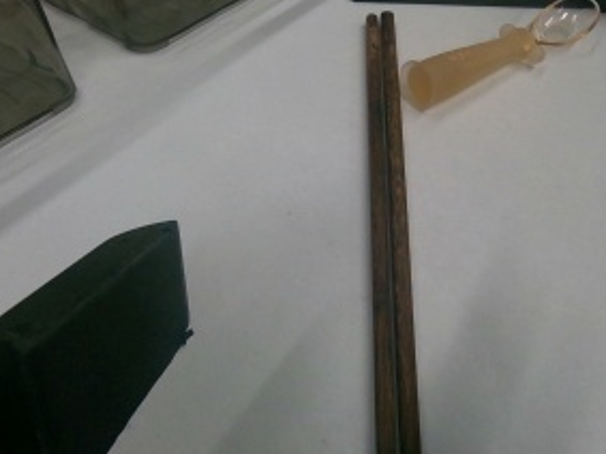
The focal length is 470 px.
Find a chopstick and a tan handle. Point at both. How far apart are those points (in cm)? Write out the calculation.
Chopstick: pixel (397, 433), depth ≈ 11.6 cm
Tan handle: pixel (440, 76), depth ≈ 19.1 cm
Offset across the image ≈ 11.3 cm
Depth offset = 19.1 - 11.6 = 7.5 cm
Distance = sqrt(offset across the image^2 + depth offset^2) = sqrt(11.3^2 + 7.5^2) = 13.6 cm
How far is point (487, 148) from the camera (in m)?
0.189
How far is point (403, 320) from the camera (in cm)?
13.6
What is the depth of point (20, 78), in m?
0.154
